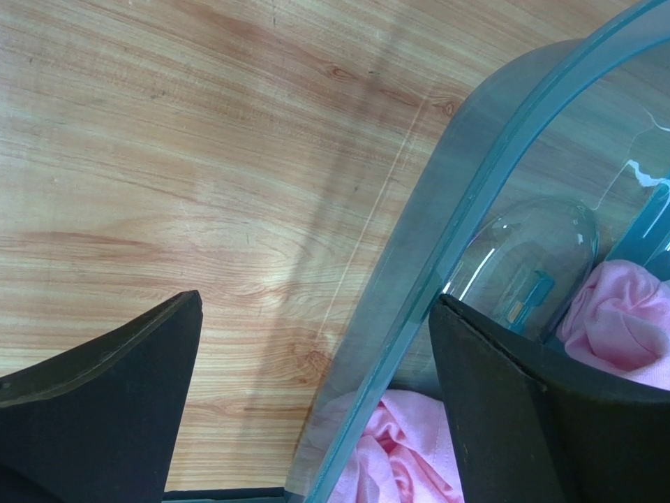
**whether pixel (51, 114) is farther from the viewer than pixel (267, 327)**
No

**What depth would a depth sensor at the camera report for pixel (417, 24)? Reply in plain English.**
The scene depth at pixel (417, 24) is 173 mm.

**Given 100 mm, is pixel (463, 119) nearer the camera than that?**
No

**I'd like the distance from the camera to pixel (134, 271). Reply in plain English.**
Looking through the camera, pixel (134, 271) is about 188 mm away.

